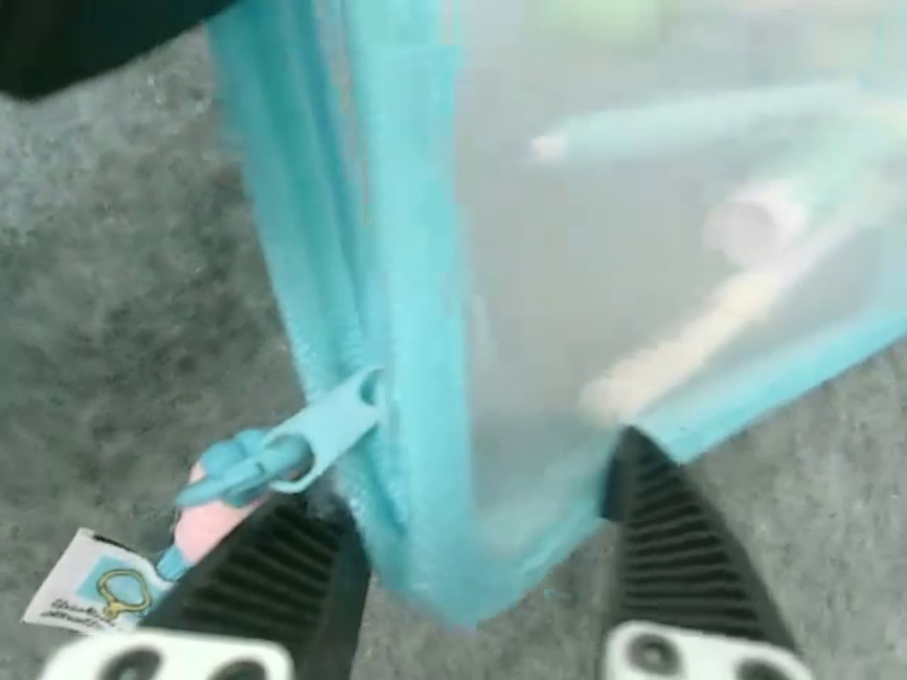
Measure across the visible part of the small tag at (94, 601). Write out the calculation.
Actual size: about 2.2 cm
Edge pixels: (75, 630), (129, 551)
Size in the image = sqrt((129 - 75)^2 + (630 - 551)^2) = 96 px
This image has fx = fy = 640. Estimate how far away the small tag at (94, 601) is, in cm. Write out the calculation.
Distance from the camera = focal length * actual size / size in the image = 640 * 2.2 / 96 = 14.7 cm
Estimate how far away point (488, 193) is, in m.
0.148
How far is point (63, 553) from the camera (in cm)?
15.4
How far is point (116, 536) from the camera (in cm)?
15.7
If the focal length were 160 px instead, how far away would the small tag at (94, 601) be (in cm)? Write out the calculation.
Distance from the camera = focal length * actual size / size in the image = 160 * 2.2 / 96 = 3.7 cm
